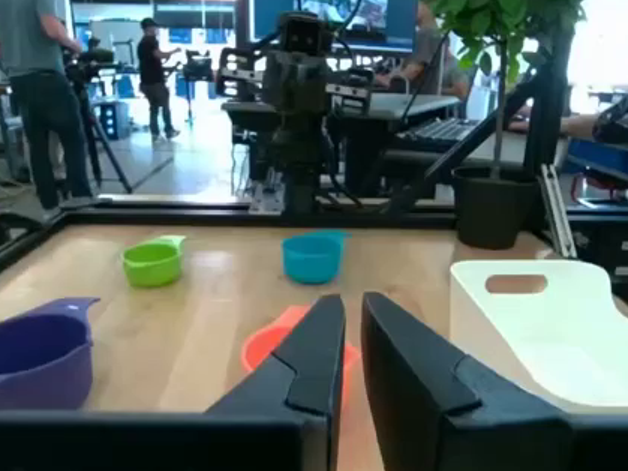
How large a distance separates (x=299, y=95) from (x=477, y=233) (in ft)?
1.066

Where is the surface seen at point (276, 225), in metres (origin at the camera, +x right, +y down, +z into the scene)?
(-0.059, -0.015, 0.754)

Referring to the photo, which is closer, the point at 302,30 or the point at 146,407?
the point at 146,407

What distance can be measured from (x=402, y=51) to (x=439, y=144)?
2.084 ft

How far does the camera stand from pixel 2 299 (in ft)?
1.674

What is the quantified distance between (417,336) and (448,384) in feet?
0.053

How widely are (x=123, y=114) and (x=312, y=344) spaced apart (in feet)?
17.773

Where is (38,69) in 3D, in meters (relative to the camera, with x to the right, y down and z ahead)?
(-1.498, -0.899, 2.596)

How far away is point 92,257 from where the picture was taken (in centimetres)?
62.4

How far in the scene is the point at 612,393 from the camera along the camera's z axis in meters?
0.378

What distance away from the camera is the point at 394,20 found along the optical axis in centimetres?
144.2

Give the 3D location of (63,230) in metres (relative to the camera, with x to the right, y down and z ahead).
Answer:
(-0.373, -0.008, 0.714)

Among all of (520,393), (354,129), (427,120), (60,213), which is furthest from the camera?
(427,120)

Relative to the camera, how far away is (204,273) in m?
0.587

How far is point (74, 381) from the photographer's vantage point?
335mm

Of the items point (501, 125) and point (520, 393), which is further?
point (501, 125)

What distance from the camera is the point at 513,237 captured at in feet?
2.262

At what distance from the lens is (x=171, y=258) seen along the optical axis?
549 millimetres

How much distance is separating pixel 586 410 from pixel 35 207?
3.784m

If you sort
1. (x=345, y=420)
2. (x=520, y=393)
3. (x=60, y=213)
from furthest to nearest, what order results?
(x=60, y=213), (x=345, y=420), (x=520, y=393)

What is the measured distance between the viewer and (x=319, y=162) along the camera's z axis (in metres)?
0.732

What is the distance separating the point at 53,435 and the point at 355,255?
0.622 metres

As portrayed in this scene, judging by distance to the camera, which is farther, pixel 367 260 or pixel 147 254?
pixel 367 260
